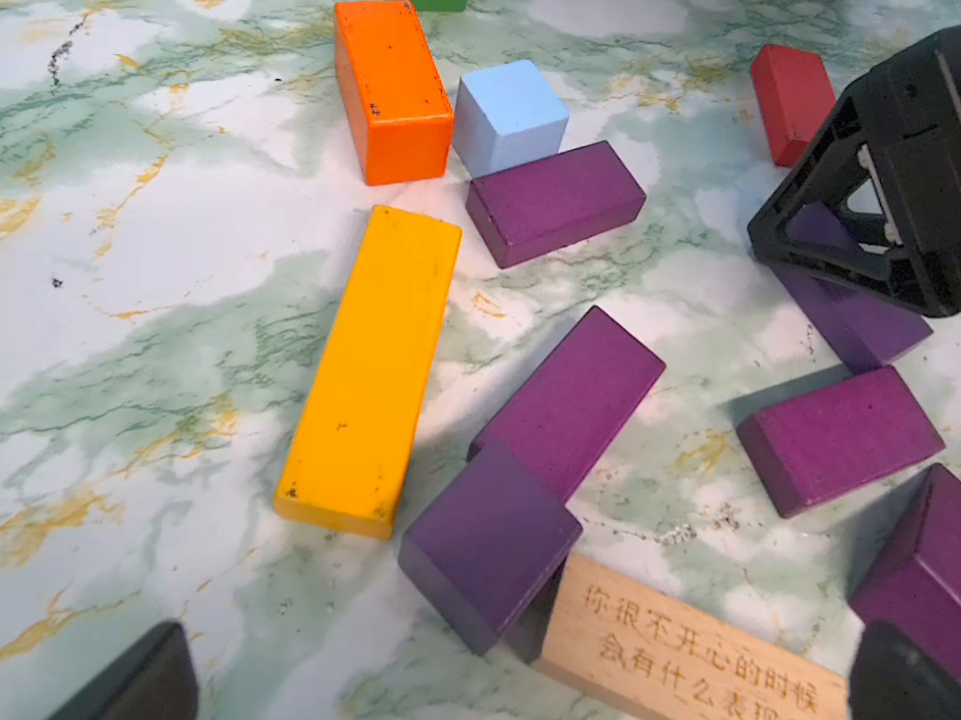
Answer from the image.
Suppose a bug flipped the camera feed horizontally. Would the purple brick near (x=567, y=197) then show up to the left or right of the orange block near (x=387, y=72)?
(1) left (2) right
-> (1)
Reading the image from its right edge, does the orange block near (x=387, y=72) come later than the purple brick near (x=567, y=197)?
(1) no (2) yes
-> (2)
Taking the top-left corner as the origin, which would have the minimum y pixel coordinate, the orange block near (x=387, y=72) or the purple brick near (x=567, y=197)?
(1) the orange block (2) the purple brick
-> (1)
